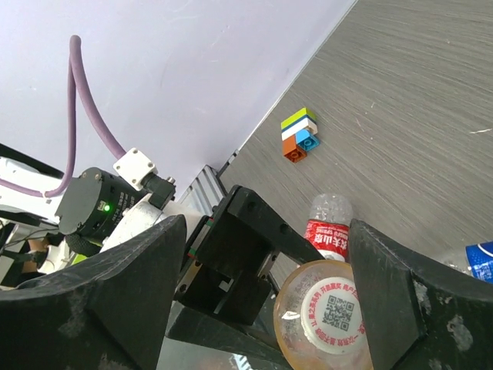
<question>Camera's-eye view: which sideways move, left or right, would carry the gripper clear of the red-labelled bottle at (326, 231)?</question>
<answer>left</answer>
<question>Imagine arms parked at each side of the frame. Which arm, right or left, would need to stretch less to reach the white cap at (332, 312)?</question>
<answer>right</answer>
<question>Placing a thin print of this photo face up on a lightbox and looking down, which side would the white cap at (332, 312) appear on: right or left?</question>
<answer>right</answer>
<question>Sorting objects by depth in ascending order, with depth measured from the camera, which comes first, the white cap at (332, 312) or the red-labelled bottle at (326, 231)?</question>
<answer>the white cap</answer>
